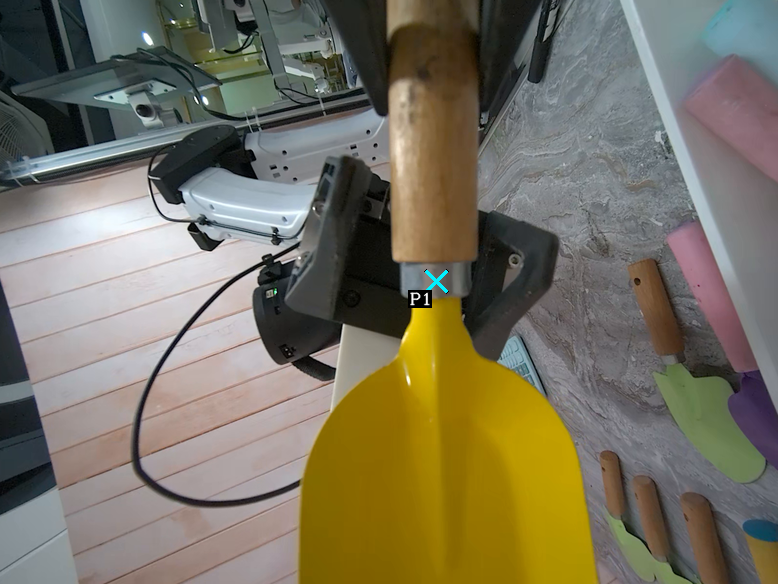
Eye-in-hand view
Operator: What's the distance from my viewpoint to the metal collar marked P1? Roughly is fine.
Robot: about 8 centimetres
